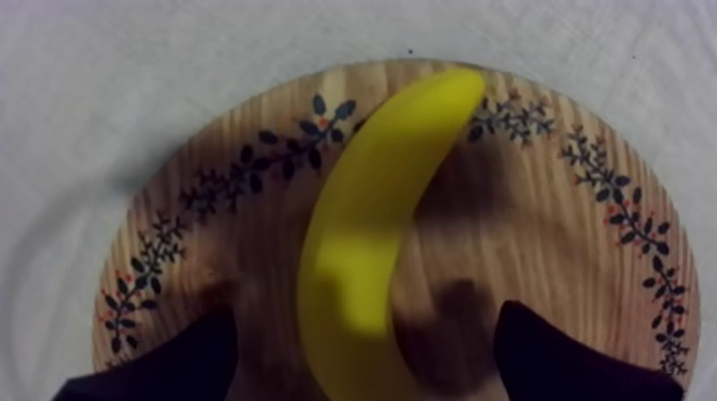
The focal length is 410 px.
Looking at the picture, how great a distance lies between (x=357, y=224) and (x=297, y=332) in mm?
60

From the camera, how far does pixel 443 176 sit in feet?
0.530

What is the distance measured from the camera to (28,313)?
0.183 m

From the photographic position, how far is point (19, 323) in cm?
18.4

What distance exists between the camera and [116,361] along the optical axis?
17.0cm

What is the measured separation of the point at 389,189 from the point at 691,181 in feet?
0.551

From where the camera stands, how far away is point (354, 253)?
0.481 feet

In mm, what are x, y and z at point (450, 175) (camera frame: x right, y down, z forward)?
(37, -11, 161)

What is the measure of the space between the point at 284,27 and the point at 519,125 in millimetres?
108

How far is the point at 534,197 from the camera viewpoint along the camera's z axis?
0.161m

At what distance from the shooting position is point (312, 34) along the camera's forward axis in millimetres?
168

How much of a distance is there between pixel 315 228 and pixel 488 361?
98 millimetres

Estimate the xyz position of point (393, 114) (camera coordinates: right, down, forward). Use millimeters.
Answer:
(13, -32, 146)

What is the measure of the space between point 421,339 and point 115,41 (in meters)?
0.205

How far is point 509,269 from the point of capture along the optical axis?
0.165 metres

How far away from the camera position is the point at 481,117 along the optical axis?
0.516ft

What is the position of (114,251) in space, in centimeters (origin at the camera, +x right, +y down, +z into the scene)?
(-11.2, 2.2, 16.5)
